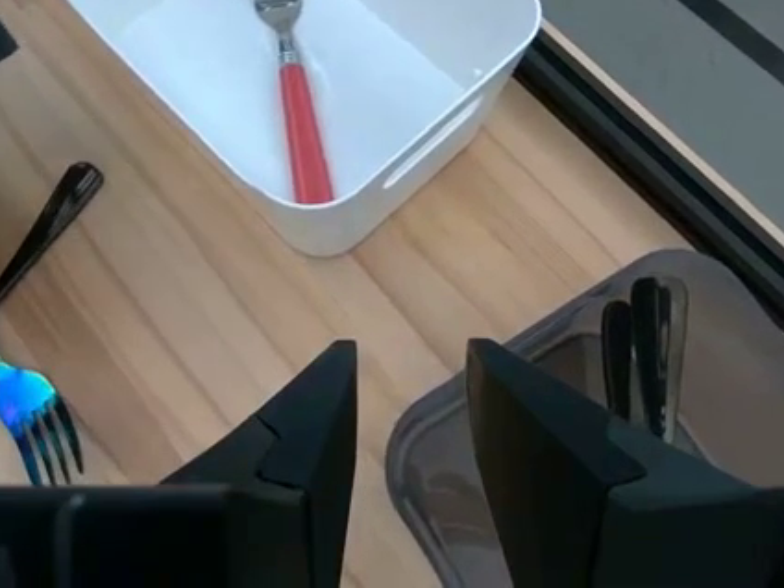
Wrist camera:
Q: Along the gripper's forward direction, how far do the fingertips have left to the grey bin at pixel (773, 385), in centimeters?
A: 13.7 centimeters
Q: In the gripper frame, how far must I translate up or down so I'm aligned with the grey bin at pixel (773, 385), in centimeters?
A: down by 9.3 centimeters
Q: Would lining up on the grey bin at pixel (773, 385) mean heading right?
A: yep
